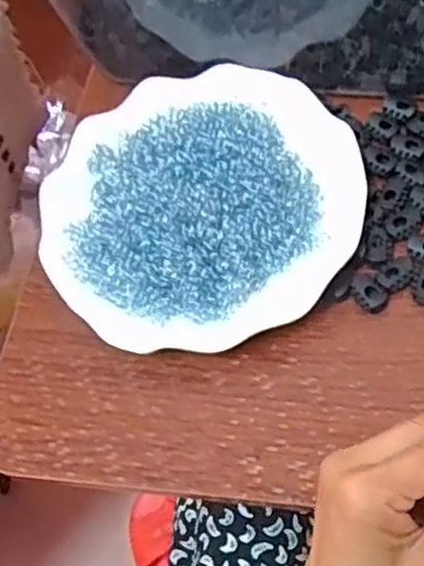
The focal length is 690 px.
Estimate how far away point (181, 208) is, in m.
0.38
